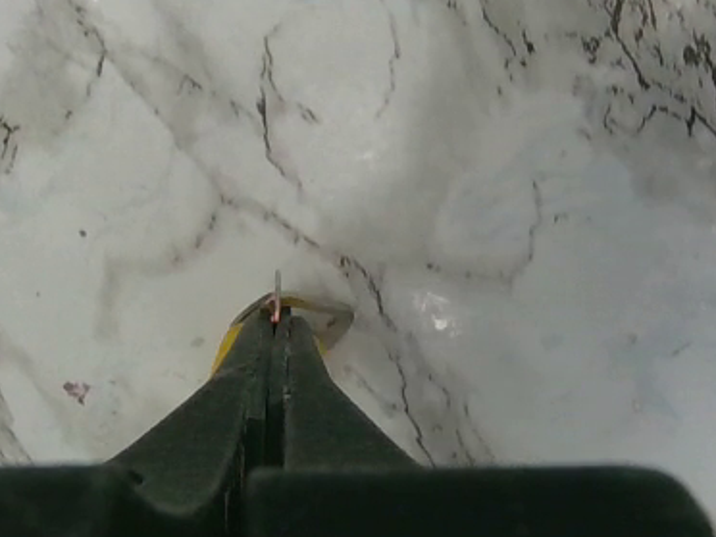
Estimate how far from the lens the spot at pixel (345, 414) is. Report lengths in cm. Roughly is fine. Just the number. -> 10
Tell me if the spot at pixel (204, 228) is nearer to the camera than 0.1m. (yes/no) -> No.
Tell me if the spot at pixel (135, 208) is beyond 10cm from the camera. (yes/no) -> Yes.
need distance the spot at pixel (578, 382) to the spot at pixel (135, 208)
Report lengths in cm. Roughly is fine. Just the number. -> 11
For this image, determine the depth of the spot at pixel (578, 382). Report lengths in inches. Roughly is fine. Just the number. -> 6
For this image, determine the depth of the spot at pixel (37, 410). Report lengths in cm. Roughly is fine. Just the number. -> 21
